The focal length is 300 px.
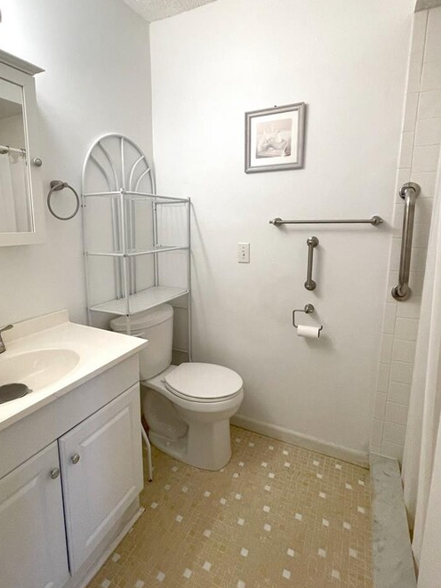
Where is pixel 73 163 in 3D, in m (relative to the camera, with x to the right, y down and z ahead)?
(-0.72, -0.64, 1.40)

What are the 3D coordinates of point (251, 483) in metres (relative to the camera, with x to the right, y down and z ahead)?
(0.15, 0.96, 1.63)

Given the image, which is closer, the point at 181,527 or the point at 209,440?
the point at 181,527

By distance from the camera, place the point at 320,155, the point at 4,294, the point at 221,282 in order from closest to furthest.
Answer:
1. the point at 4,294
2. the point at 320,155
3. the point at 221,282

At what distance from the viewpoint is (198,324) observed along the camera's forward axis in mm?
2025

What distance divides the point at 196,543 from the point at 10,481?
869mm

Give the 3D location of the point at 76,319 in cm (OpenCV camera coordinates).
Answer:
(-75, 13, 154)

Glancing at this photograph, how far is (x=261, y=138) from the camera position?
5.21 feet

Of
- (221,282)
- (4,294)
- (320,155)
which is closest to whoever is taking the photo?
(4,294)

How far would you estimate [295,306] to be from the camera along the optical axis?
1.71 meters

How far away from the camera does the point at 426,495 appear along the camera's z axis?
109 cm

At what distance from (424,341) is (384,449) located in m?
0.78

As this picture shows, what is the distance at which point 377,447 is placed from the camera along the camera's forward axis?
5.49 feet

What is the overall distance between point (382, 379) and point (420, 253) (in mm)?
636

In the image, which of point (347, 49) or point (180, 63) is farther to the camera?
point (180, 63)

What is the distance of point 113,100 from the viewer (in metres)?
1.56

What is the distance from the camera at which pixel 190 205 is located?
1.86 metres

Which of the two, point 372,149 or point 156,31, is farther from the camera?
point 156,31

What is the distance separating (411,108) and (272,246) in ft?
2.83

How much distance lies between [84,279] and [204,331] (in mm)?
825

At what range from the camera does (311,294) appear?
167 centimetres

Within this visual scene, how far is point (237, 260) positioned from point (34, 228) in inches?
41.9

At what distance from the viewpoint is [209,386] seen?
1.65 metres
